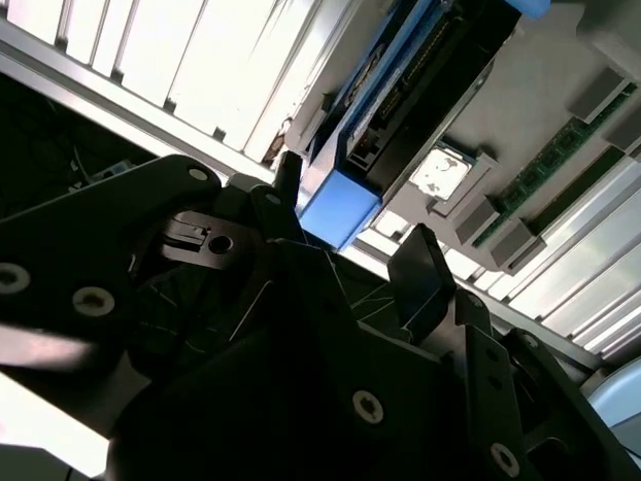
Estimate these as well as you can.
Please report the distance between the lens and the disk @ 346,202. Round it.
6 in

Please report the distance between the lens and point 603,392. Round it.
14 in

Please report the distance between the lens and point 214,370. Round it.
3 in

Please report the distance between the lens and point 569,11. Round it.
9 in

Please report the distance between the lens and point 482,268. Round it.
14 in

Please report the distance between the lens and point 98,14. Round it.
10 in

